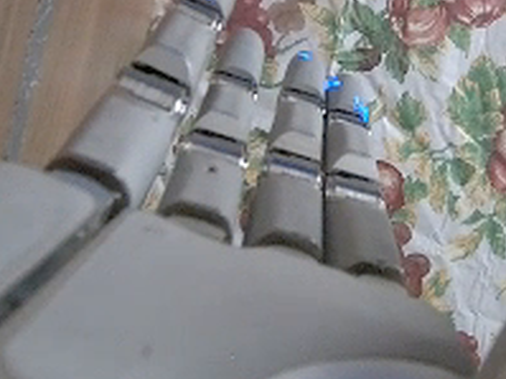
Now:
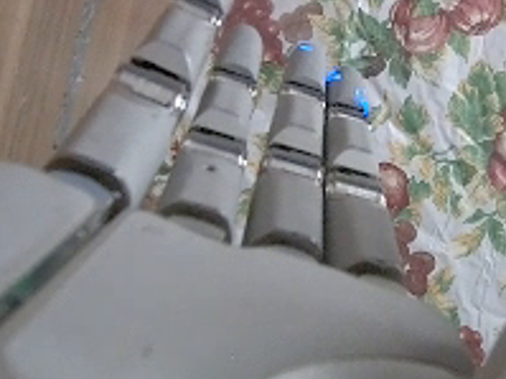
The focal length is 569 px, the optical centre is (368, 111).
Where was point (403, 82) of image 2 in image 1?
[399, 77]
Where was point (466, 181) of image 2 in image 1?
[464, 181]
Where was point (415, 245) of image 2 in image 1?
[410, 247]
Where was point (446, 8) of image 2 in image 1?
out of view
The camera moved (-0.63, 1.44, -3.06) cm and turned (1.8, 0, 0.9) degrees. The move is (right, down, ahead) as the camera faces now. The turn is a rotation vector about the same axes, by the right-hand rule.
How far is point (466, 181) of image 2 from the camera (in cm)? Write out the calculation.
Match in image 1: (464, 181)
Lens distortion: small, but non-square pixels can throw off triangulation
Depth ≈ 62.6 cm
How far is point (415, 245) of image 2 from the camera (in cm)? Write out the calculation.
Match in image 1: (410, 247)
Lens distortion: small, but non-square pixels can throw off triangulation
Depth ≈ 61.6 cm
